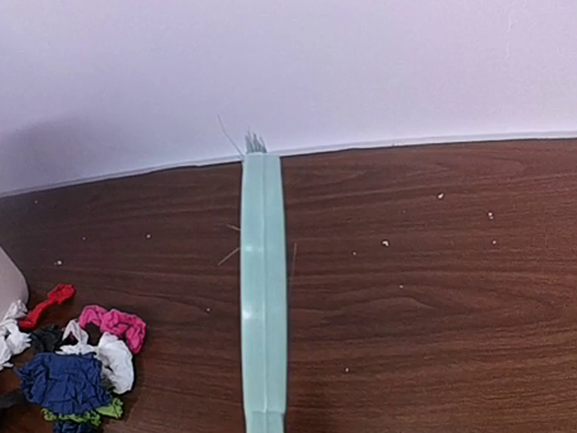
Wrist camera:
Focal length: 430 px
From where the camera sits, does the surface at column 209, row 237 lie nearer than the surface at column 510, row 218?
No.
From where the camera sits, does the surface at column 408, row 204 lie nearer than the surface at column 508, row 246?
No.
From where the camera sits, does the surface at column 534, row 277 lie nearer than the surface at column 51, row 52?
Yes.
How far from the camera would you say the surface at column 376, row 432 is? Answer in a sentence.
The depth of the surface at column 376, row 432 is 11 inches.
How far are the surface at column 408, row 204 and the surface at column 534, row 277 from each other? Answer in a sentence.
The estimated distance from the surface at column 534, row 277 to the surface at column 408, row 204 is 6 inches.
Distance between the surface at column 510, row 218 and the surface at column 209, row 237 please
Answer in a sentence.
Taking depth into account, the surface at column 510, row 218 and the surface at column 209, row 237 are 13 inches apart.
Between the surface at column 508, row 246 and the surface at column 51, row 52, what's the distance? Answer in a sentence.
From the surface at column 508, row 246 to the surface at column 51, row 52 it is 25 inches.
